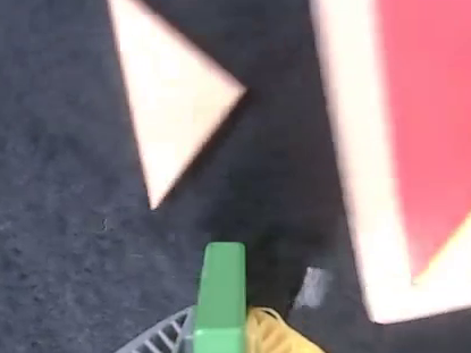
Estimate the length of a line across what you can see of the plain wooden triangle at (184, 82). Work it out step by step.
Physical size ≈ 2.4 cm
Edges: (126, 95), (229, 73)
Apparent size = √((229 − 126)² + (95 − 73)²) = 105 px
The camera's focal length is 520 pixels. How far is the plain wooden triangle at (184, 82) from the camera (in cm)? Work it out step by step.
Depth = focal length × physical size / apparent size = 520 × 2.4 / 105 = 11.9 cm
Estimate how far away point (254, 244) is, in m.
0.137
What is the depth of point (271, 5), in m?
0.112
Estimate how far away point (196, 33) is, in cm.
11.5
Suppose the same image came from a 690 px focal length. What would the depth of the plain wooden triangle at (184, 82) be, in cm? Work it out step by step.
Depth = focal length × physical size / apparent size = 690 × 2.4 / 105 = 15.8 cm
